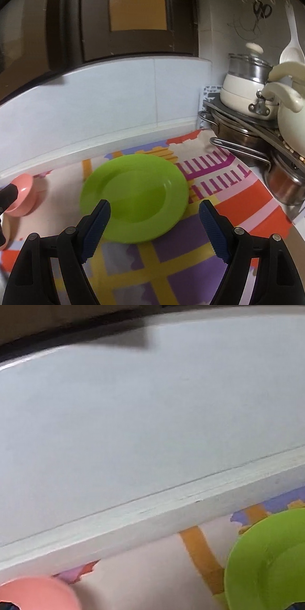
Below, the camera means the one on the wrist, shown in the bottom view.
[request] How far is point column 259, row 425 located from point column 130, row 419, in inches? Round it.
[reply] Approx. 6 inches
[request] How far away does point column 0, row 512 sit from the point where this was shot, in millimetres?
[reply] Approx. 314 millimetres
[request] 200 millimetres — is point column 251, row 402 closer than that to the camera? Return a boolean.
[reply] False
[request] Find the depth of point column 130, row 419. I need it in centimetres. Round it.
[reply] Approx. 32 centimetres
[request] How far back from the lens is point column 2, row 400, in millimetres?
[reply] Approx. 274 millimetres
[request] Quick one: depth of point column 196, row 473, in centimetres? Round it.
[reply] Approx. 38 centimetres
